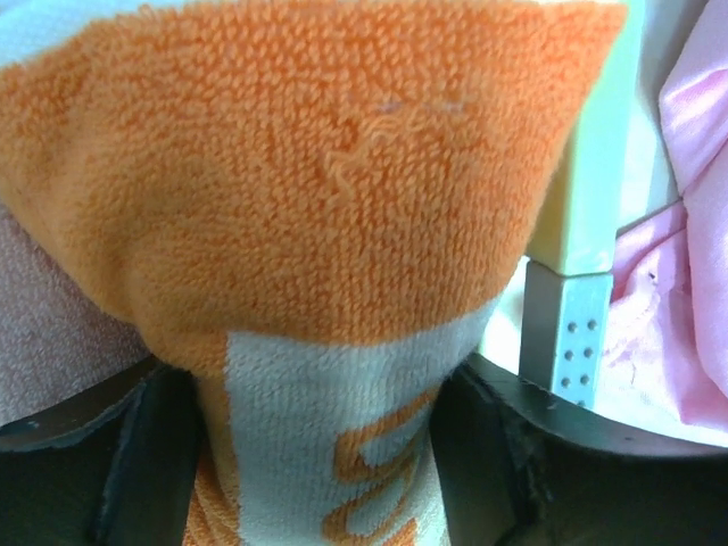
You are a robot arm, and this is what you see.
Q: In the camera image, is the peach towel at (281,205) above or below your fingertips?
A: Above
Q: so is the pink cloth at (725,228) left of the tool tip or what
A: Nope
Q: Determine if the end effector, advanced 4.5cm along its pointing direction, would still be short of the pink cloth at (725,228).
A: Nope
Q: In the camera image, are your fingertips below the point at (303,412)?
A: Nope
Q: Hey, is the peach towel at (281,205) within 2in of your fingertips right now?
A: Nope
